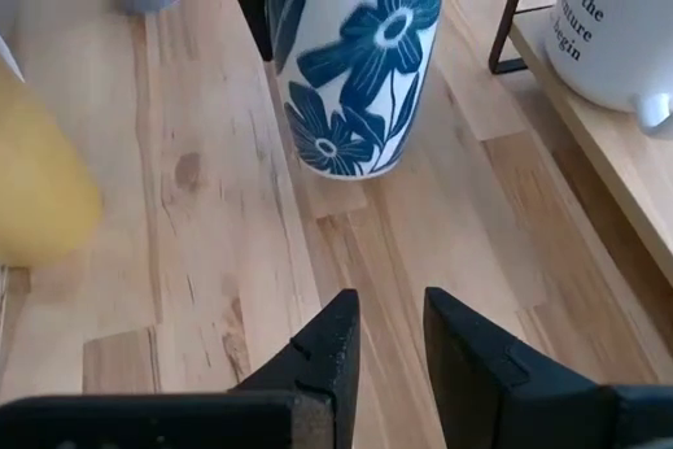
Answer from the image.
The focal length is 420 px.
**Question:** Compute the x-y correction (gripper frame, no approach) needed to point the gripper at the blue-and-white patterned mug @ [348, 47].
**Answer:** Left by 1.3 cm, up by 6.7 cm

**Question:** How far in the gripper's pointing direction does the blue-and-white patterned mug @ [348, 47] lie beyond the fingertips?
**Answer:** Roughly 9.5 cm

